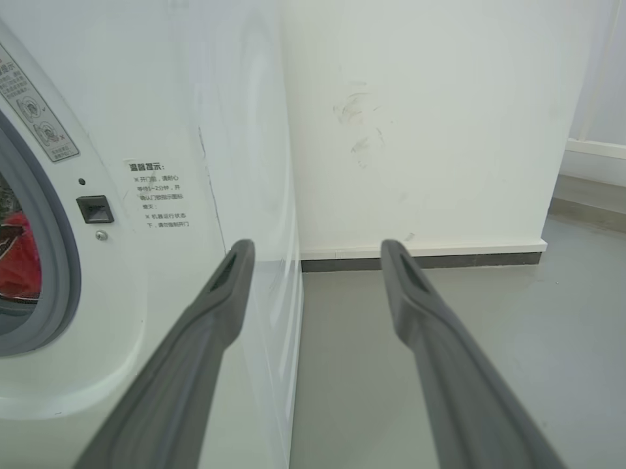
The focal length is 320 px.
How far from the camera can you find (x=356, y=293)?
890mm

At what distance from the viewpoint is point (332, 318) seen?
0.815 m

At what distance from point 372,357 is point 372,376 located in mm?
49

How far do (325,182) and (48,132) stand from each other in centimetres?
67.9

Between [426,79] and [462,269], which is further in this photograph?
[462,269]

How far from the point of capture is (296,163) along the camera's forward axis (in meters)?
0.839

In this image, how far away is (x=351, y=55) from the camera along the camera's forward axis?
0.716 meters

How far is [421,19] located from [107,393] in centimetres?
84.2

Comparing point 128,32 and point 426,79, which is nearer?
point 128,32

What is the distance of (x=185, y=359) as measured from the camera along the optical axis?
0.227 feet

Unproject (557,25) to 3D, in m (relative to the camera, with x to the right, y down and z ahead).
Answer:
(0.525, -0.451, 0.660)

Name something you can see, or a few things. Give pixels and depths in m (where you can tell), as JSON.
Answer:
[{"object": "red clothes", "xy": [10, 260]}, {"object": "white wall", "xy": [419, 129], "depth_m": 0.779}]

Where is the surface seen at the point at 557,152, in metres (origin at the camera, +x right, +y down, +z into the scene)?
(0.609, -0.205, 0.785)

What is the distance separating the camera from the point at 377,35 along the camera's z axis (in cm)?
69.4

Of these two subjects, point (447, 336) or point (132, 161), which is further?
point (132, 161)

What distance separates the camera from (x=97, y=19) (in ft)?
0.552

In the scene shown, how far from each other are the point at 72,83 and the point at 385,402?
64.9 centimetres

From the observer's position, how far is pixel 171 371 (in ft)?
0.218
